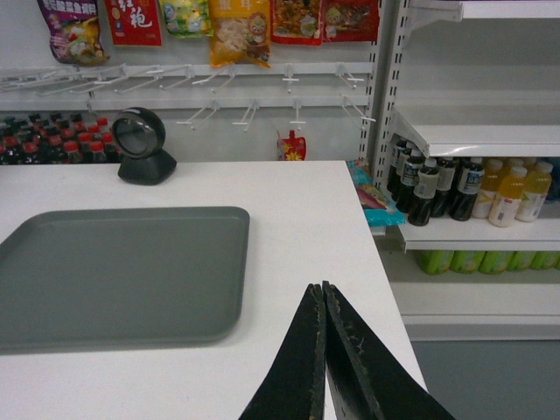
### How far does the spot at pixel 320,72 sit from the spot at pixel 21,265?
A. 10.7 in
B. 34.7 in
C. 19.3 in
B.

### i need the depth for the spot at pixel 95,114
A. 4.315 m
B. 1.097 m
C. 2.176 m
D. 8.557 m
B.

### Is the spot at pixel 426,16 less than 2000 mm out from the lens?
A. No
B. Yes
B.

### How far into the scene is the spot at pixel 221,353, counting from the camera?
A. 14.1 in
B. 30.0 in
A.

